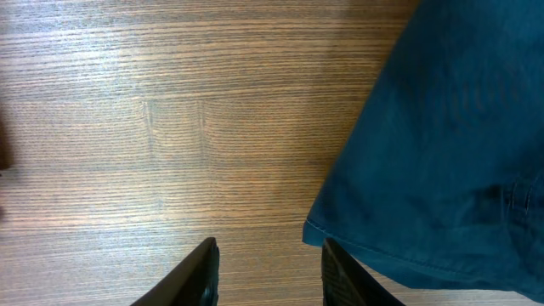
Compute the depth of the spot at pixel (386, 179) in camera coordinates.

19.8 cm.

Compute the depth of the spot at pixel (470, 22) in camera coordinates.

16.7 cm.

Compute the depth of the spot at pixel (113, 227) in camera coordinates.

21.6 cm.

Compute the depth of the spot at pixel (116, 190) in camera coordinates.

20.7 cm.

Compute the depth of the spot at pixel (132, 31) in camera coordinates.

17.3 cm.

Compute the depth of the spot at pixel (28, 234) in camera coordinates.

21.3 cm.

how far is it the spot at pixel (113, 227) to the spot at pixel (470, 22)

28.7 cm.

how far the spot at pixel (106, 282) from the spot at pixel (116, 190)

8.9 cm.

